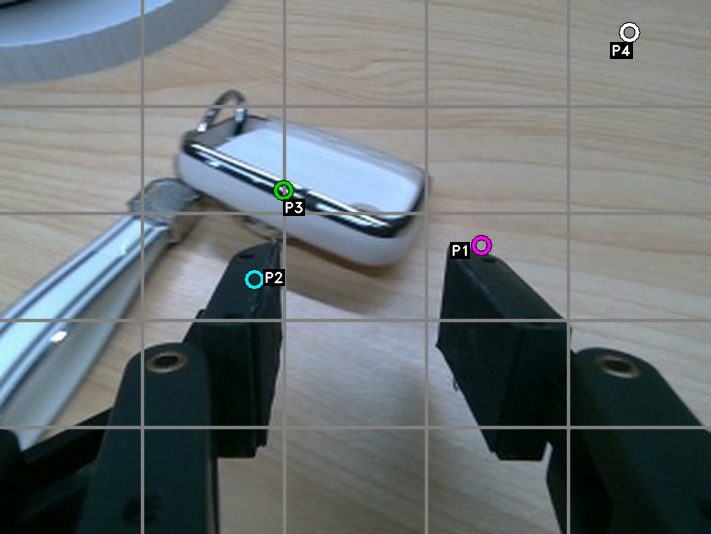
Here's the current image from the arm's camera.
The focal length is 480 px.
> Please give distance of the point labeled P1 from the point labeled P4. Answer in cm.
13.4 centimeters
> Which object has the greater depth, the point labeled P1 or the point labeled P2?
The point labeled P1
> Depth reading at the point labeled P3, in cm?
12.2 centimeters
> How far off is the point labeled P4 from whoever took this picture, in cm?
20.8 centimeters
